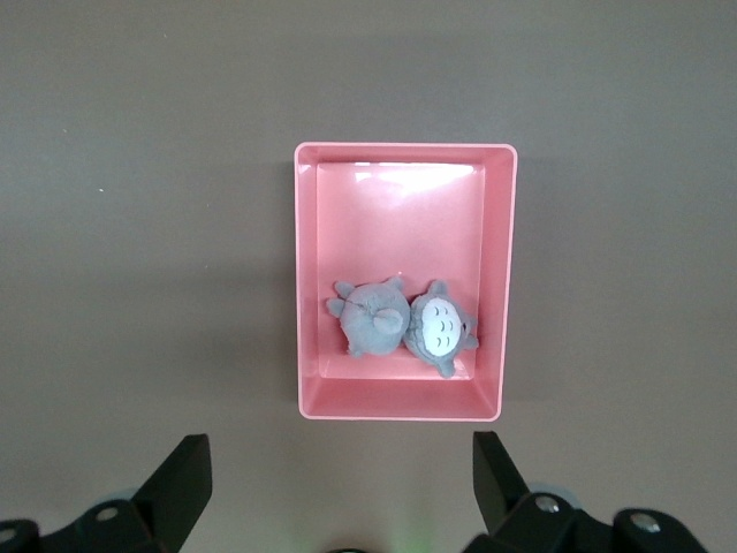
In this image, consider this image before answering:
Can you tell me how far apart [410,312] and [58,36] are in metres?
0.56

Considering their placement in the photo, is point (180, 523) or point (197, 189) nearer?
point (180, 523)

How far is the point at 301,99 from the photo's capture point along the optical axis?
562 millimetres

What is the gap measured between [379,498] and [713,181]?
63.3 cm

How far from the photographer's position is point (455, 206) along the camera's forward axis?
0.58 meters

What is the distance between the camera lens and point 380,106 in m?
0.56

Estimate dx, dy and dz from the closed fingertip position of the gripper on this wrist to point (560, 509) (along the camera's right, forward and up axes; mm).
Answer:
(54, -63, 7)

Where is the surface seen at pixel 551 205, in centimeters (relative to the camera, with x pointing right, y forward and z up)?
(23.5, 58.0, 9.5)

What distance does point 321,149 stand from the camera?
503mm

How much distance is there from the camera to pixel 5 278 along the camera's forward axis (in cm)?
61.3

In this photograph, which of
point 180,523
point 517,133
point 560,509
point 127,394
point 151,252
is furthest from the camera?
point 127,394

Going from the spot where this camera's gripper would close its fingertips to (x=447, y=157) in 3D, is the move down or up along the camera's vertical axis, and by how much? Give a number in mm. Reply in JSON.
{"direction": "up", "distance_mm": 206}

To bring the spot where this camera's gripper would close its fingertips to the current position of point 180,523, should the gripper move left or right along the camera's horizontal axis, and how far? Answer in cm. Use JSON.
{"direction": "left", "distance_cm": 4.3}

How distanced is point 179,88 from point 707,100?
0.67 m

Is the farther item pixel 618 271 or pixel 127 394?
pixel 127 394

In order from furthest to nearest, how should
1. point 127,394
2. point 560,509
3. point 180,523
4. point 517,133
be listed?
point 127,394
point 517,133
point 180,523
point 560,509

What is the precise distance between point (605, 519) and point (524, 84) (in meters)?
0.63

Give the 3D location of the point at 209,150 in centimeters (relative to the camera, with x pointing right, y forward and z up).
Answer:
(-21.0, 57.6, 16.6)

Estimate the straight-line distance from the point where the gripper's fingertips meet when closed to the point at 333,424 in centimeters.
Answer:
50.5

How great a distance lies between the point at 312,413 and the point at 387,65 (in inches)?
17.29

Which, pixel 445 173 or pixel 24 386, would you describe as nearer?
pixel 445 173

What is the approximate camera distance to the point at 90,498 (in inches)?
26.60

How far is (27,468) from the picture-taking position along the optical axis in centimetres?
66.8

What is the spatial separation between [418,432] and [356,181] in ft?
1.20

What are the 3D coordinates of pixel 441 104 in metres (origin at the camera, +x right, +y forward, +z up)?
(0.089, 0.560, 0.219)

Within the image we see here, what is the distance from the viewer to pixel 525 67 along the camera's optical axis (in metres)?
0.55

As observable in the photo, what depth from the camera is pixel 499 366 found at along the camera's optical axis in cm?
53.0
